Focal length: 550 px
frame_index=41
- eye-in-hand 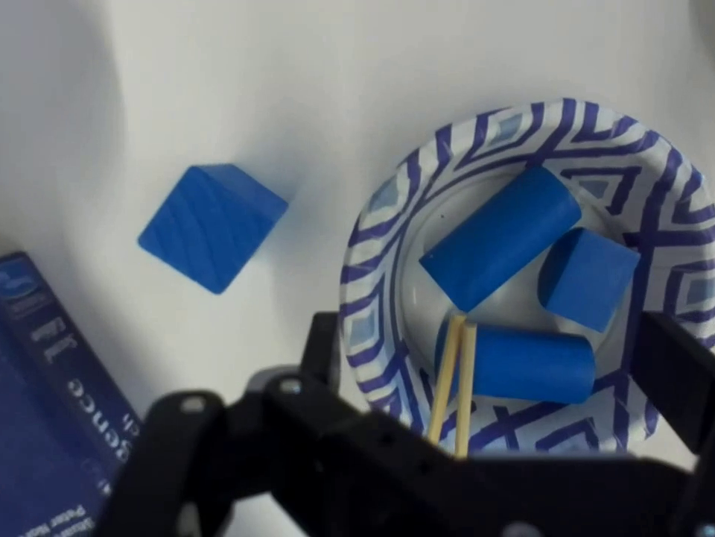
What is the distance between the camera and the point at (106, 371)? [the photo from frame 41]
0.223 metres
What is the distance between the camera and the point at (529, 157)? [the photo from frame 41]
0.208 metres
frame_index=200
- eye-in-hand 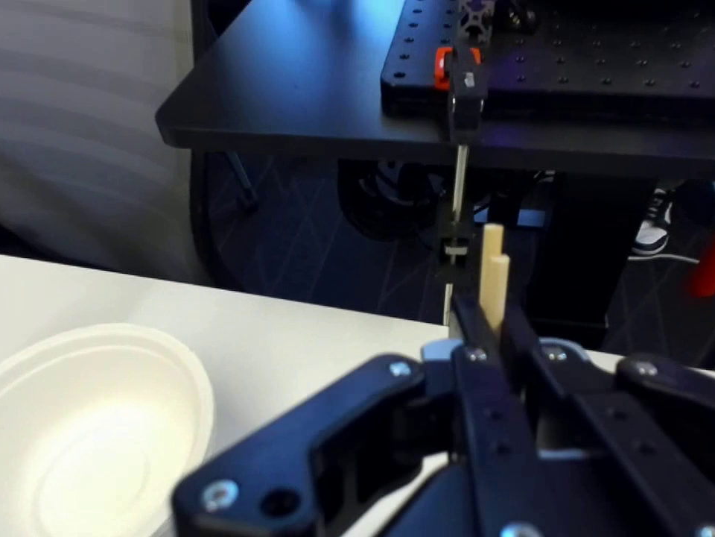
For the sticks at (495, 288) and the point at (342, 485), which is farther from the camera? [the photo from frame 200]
the sticks at (495, 288)
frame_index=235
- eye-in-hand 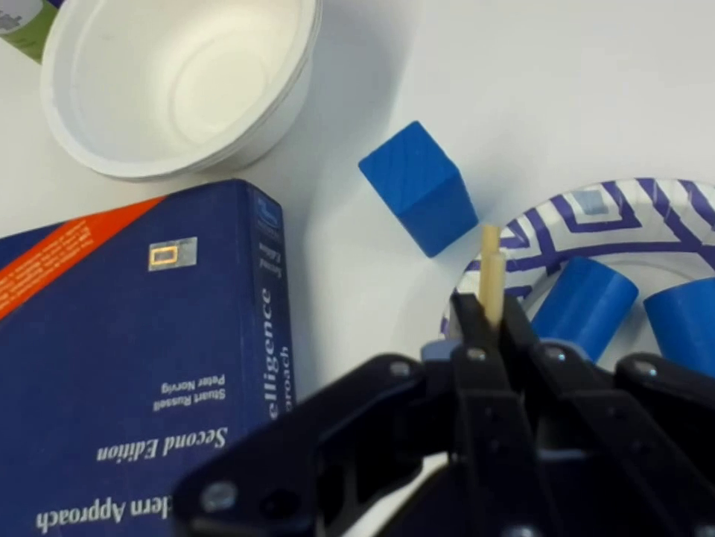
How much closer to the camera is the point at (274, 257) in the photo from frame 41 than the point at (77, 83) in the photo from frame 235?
0.063 metres
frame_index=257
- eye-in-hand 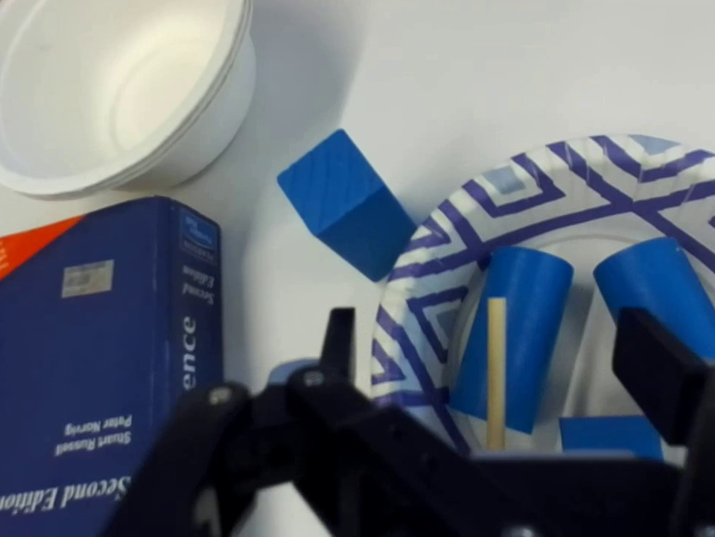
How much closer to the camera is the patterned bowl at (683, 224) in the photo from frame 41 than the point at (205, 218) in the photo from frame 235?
0.050 metres
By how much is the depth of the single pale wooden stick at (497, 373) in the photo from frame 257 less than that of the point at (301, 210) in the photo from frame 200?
1.568 metres
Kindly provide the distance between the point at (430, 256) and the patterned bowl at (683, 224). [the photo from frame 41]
0.095 metres
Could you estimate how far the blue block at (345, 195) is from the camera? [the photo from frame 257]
0.180 metres
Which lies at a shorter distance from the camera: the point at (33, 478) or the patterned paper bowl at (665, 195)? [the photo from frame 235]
the patterned paper bowl at (665, 195)
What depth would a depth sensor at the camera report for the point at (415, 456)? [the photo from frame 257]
0.086 metres
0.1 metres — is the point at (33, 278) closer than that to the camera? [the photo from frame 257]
no
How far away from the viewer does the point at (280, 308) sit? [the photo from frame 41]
0.233 metres
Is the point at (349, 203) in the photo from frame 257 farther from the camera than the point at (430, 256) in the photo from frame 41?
no
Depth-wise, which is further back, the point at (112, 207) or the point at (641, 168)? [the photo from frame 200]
the point at (112, 207)
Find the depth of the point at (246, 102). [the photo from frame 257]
0.265 metres
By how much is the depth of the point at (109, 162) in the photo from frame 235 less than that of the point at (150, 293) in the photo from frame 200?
0.182 metres
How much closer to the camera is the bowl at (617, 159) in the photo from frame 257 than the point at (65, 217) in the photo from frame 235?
0.167 metres
